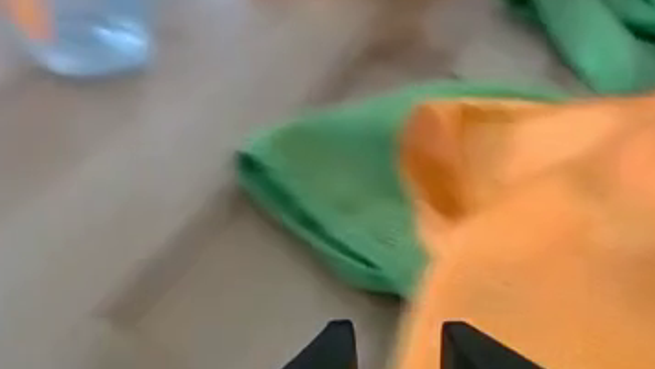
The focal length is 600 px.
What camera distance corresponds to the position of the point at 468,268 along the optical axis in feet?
0.538

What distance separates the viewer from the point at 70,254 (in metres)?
0.189

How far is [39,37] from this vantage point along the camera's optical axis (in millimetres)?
234

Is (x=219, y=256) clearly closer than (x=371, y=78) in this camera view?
Yes

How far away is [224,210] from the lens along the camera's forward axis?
0.217 metres

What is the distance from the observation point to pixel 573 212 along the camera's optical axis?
0.173 metres

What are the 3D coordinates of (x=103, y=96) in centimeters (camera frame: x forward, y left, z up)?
(24.8, 9.0, 3.5)

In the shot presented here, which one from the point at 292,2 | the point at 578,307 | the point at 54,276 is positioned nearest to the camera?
the point at 578,307

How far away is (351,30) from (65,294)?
0.711ft

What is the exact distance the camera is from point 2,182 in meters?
0.205

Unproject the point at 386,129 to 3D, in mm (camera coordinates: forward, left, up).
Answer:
(228, -22, 20)

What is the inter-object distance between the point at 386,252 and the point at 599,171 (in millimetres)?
72

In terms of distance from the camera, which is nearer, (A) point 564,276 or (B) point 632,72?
(A) point 564,276

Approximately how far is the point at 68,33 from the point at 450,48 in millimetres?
204

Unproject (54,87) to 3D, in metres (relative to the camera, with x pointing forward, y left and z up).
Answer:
(0.246, 0.109, 0.038)

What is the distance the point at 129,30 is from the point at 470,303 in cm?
17.6

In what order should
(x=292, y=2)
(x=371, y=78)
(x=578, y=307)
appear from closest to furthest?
1. (x=578, y=307)
2. (x=371, y=78)
3. (x=292, y=2)

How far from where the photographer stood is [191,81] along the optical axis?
26.9cm

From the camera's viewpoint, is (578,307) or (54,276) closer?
(578,307)

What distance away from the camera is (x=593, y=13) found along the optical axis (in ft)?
1.237

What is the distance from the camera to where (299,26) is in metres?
0.326

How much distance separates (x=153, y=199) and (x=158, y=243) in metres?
0.021
